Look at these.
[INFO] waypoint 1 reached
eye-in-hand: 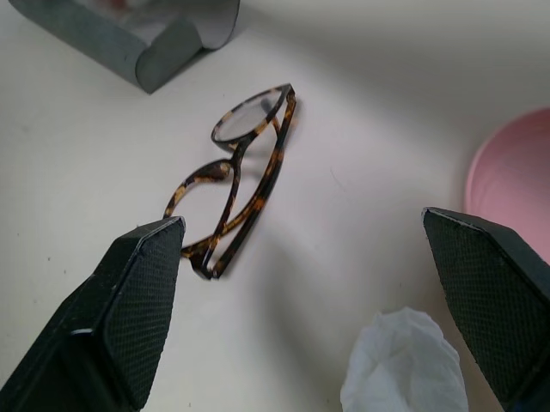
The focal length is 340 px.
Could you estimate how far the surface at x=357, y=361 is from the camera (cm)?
Roughly 13.1 centimeters.
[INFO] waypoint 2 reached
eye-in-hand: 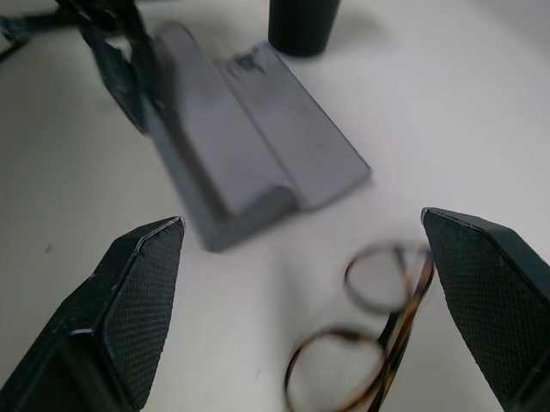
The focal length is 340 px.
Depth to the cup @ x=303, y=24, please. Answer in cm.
Roughly 29.7 centimeters.
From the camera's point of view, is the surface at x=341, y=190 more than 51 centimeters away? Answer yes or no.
No.
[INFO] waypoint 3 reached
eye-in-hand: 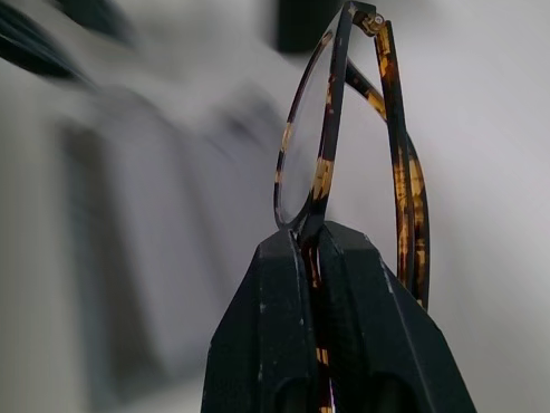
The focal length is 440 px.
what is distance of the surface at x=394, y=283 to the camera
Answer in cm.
Roughly 7.0 centimeters.
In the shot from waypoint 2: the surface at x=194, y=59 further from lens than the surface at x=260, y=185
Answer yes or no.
Yes.
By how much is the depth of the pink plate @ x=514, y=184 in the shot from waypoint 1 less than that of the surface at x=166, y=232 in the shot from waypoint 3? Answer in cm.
4.9 centimeters.
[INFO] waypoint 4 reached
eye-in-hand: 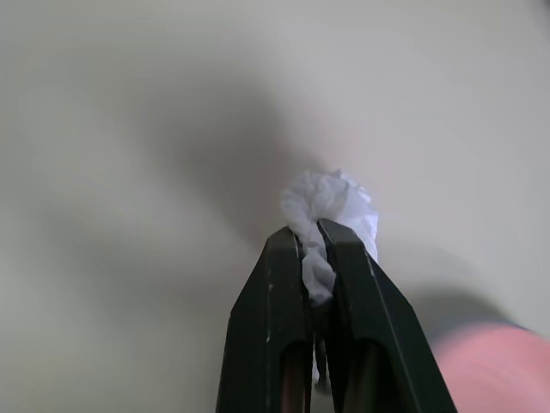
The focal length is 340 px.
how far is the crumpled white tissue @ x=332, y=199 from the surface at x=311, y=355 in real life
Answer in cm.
Roughly 5.9 centimeters.
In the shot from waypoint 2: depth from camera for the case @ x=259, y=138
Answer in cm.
Roughly 21.6 centimeters.
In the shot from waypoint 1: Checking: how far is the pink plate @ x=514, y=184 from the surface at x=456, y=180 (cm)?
Roughly 2.9 centimeters.
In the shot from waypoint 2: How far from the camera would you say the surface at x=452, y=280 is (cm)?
Roughly 8.6 centimeters.
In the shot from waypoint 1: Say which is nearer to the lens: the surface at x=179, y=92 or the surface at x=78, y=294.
The surface at x=78, y=294.
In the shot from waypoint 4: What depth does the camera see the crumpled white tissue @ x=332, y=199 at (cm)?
Roughly 11.1 centimeters.
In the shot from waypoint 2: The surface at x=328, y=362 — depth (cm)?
Roughly 17.1 centimeters.
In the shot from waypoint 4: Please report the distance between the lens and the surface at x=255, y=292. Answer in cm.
Roughly 6.3 centimeters.
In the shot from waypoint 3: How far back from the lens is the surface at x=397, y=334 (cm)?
Roughly 6.2 centimeters.
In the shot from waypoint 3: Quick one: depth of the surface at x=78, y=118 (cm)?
Roughly 27.1 centimeters.
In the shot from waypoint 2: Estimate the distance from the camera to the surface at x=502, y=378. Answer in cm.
Roughly 6.7 centimeters.
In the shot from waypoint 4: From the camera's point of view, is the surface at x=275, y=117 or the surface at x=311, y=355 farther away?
The surface at x=275, y=117.
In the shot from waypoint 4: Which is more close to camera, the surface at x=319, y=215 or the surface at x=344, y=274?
The surface at x=344, y=274.
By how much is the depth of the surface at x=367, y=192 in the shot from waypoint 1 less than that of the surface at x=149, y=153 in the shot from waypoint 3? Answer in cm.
7.0 centimeters.
